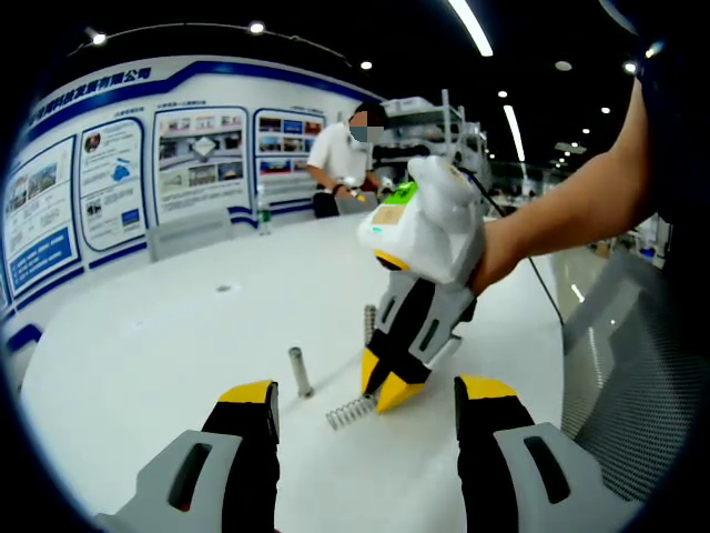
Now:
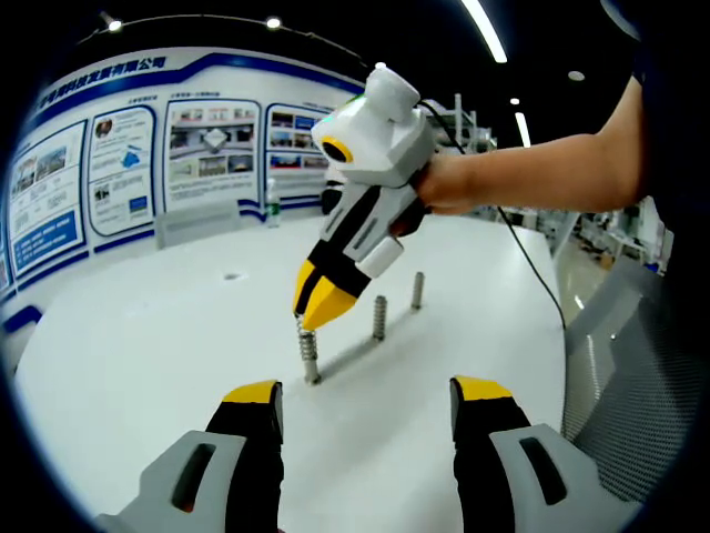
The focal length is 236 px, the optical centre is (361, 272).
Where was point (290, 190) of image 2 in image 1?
[280, 195]
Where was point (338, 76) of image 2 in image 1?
[324, 77]
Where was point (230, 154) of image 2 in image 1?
[219, 162]
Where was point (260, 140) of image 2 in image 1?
[248, 146]
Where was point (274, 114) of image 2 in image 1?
[262, 120]
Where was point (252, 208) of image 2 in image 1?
[244, 214]
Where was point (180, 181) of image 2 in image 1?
[171, 192]
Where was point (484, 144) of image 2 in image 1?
[473, 139]
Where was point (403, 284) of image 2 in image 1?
hidden
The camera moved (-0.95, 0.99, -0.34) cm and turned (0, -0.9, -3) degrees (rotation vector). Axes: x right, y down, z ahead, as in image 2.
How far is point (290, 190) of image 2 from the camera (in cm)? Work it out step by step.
Same point in image 1: (280, 195)
Lens distortion: small
Corrected for the turn = (280, 195) rotated by (0, 0.9, 3) degrees = (288, 191)
Parallax in x = 288 − 290 = -2 px, too small to triangulate
Depth by eye ≈ 230.6 cm
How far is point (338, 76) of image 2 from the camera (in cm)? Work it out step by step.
Same point in image 1: (324, 77)
Lens distortion: too large to triangulate
Depth by eye ≈ 216.4 cm
